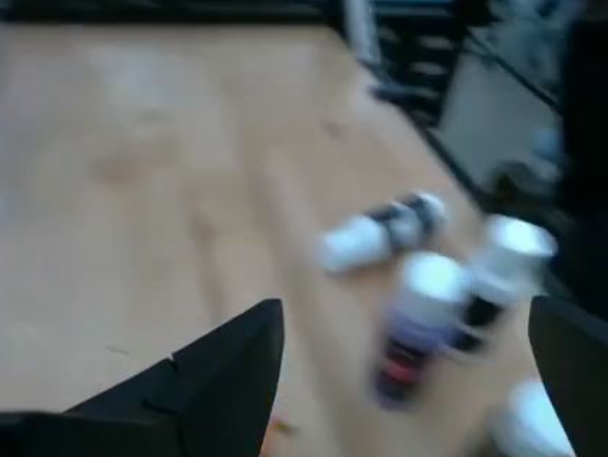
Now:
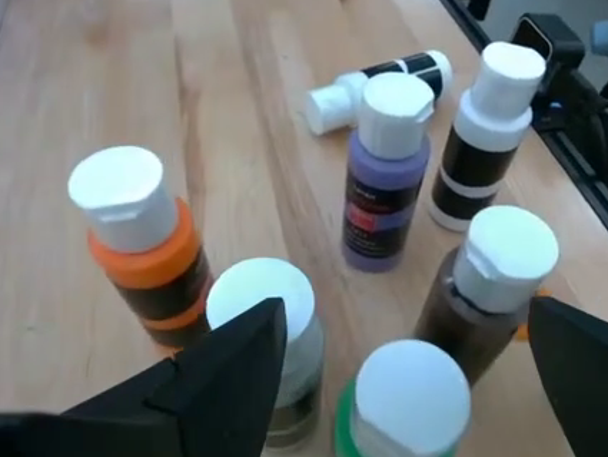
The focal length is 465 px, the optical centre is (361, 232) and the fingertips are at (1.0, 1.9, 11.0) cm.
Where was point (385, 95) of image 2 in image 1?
[425, 278]
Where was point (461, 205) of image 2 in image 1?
[470, 343]
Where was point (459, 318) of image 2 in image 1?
out of view
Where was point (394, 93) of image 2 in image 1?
[429, 276]
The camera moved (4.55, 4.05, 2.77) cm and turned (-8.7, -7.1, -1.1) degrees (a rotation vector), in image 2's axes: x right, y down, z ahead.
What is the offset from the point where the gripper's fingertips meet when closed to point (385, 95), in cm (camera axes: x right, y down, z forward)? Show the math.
Match in image 1: (425, 278)
Lens distortion: small
With the camera's turn undone = (425, 278) rotated by (8.7, 7.1, 1.1) degrees = (485, 209)
Parallax in y = 209 - 95 = 114 px
Pixels from centre = 209 - 232 = -23 px
Depth = (focal length × move down - pixels from centre × move ahead) / parallax = (465 × 4.05 - (-23) × 2.77) / 114 = (1883.25 - (-63.71)) / 114 = 1946.96 / 114 = 17.1 cm
Right of the camera = (x - centre x) × depth / focal length = (385 - 361) × 17.1 / 465 = 0.9 cm
Down from the camera = (y - centre y) × depth / focal length = (95 - 232) × 17.1 / 465 = -5.0 cm
From the fingertips = (right, down, depth) - fingertips = (0.9, -5.0, 17.1) - (1.0, 1.9, 11.0) = (-0.1, -6.9, 6.1) cm
Would closing now pinch that exact spot? no
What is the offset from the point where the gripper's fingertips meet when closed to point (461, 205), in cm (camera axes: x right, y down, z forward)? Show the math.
Match in image 1: (470, 343)
Lens distortion: small
With the camera's turn undone = (470, 343) rotated by (8.7, 7.1, 1.1) degrees = (528, 276)
Parallax in y = 276 - 205 = 71 px
Pixels from centre = 276 - 232 = 44 px
Depth = (focal length × move down - pixels from centre × move ahead) / parallax = (465 × 4.05 - 44 × 2.77) / 71 = (1883.25 - 121.88) / 71 = 1761.37 / 71 = 24.8 cm
Right of the camera = (x - centre x) × depth / focal length = (461 - 361) × 24.8 / 465 = 5.3 cm
Down from the camera = (y - centre y) × depth / focal length = (205 - 232) × 24.8 / 465 = -1.4 cm
From the fingertips = (right, down, depth) - fingertips = (5.3, -1.4, 24.8) - (1.0, 1.9, 11.0) = (4.3, -3.3, 13.8) cm
Would closing now pinch that exact spot? no
